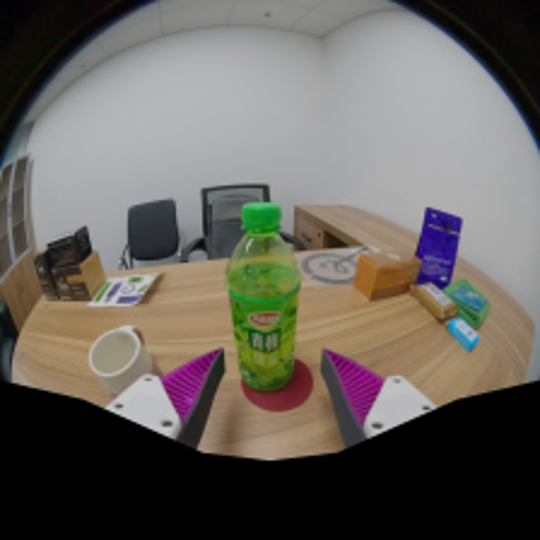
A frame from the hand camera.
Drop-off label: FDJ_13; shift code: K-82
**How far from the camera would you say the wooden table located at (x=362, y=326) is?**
about 31.7 centimeters

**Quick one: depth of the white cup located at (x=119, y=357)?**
about 19.2 centimeters

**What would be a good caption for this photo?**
A gripper reaches toward a drink on a wooden table in an office.

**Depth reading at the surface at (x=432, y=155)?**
about 66.4 centimeters

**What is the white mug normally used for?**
Drinking hot drinks

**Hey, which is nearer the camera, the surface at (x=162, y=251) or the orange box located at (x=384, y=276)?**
the orange box located at (x=384, y=276)

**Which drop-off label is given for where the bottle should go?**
FDJ_13

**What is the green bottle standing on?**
The green bottle is standing on a round, dark red mat on the table.

